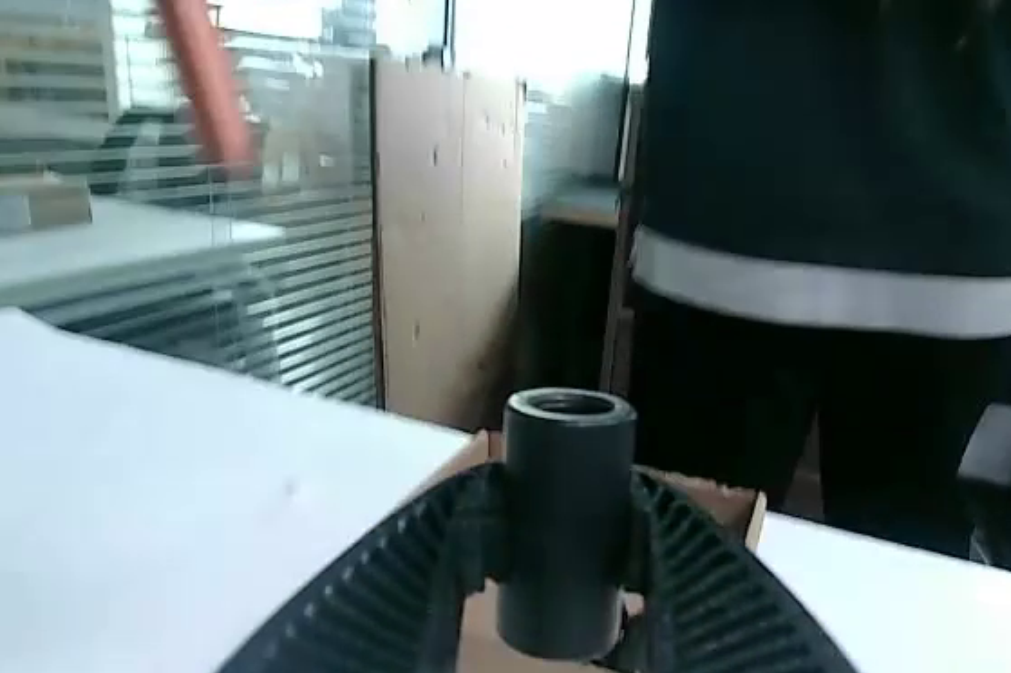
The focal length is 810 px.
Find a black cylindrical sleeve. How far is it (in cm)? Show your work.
Location: (570, 514)
Edge pixels: (563, 659), (571, 389)
Apparent size = √((571 - 563)² + (659 - 389)²) = 270 px
Physical size ≈ 4.5 cm
Depth = focal length × physical size / apparent size = 810 × 4.5 / 270 = 13.5 cm
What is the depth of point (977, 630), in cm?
39.3
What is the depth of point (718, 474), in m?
0.856
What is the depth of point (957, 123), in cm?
64.0
